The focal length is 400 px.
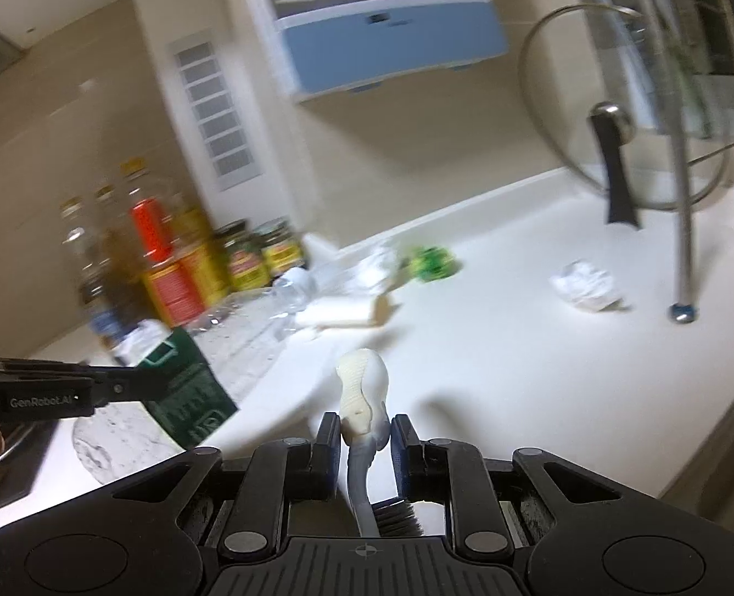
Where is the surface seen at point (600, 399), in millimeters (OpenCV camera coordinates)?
(169, 71, 257)

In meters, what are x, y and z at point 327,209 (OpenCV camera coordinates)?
(-0.052, -0.116, 0.534)

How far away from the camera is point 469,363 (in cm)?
34.7

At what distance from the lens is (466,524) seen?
6.0 centimetres

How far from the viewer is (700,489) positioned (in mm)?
161

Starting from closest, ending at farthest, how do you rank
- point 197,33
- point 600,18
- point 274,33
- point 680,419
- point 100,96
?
point 680,419 < point 274,33 < point 600,18 < point 197,33 < point 100,96

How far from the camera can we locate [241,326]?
58.7cm

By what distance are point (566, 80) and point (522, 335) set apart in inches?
20.15

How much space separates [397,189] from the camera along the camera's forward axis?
560 mm

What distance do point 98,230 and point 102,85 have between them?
1.267 ft

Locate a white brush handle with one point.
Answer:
[364,385]

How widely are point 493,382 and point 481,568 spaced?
280 millimetres

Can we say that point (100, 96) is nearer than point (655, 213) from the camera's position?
No

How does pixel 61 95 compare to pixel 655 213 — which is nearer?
pixel 655 213

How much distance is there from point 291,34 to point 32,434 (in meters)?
0.687

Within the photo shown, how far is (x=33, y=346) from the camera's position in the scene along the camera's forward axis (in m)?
0.724

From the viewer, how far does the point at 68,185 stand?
679 mm

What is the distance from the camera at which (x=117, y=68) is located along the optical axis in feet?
2.128
